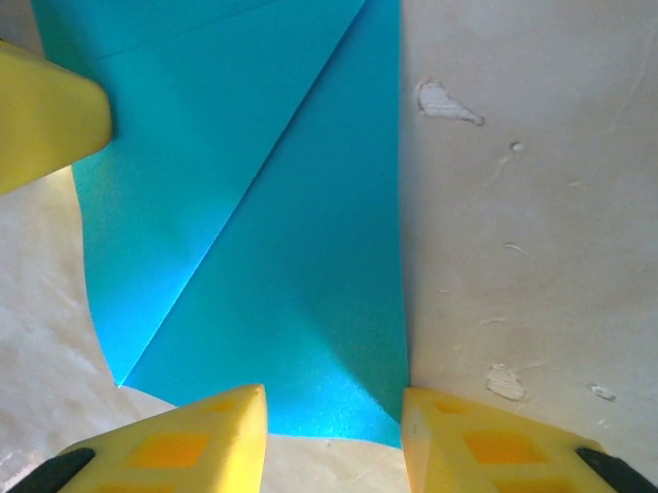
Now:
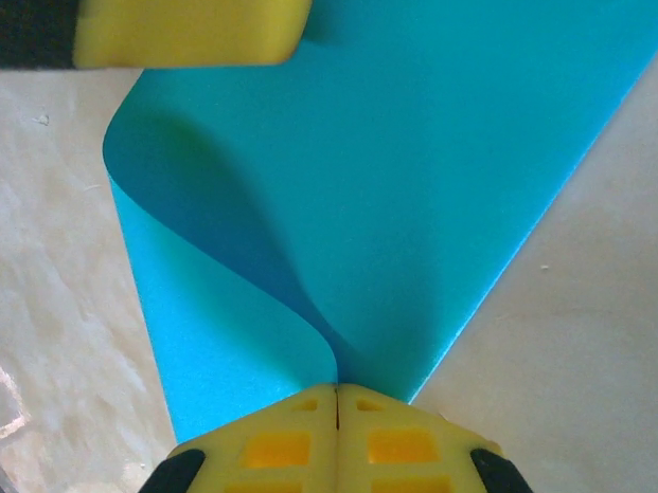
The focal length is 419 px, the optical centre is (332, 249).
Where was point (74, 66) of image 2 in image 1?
moved
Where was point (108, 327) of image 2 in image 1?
[49, 328]
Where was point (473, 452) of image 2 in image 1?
on the gripper
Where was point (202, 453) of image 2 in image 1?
on the gripper
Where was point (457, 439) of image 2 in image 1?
on the gripper
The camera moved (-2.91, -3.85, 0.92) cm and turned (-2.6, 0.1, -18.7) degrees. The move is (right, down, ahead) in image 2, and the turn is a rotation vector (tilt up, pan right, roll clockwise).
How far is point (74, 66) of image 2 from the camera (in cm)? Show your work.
Same point in image 1: it moved, so can't triangulate
Depth by eye ≈ 5.0 cm
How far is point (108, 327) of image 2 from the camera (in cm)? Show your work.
Same point in image 1: (49, 328)
Lens distortion: small
Corrected for the turn = (49, 328) rotated by (2.6, -0.1, 18.7) degrees = (41, 214)
Shift in y = 214 − 327 = -113 px
Pixels from centre = 214 − 249 = -35 px
Depth = (focal length × move down − pixels from centre × move ahead) / shift = (419 × (-3.85) − (-35) × 0.92) / (-113) = (-1613.15 − (-32.2)) / (-113) = -1580.95 / (-113) = 14.0 cm
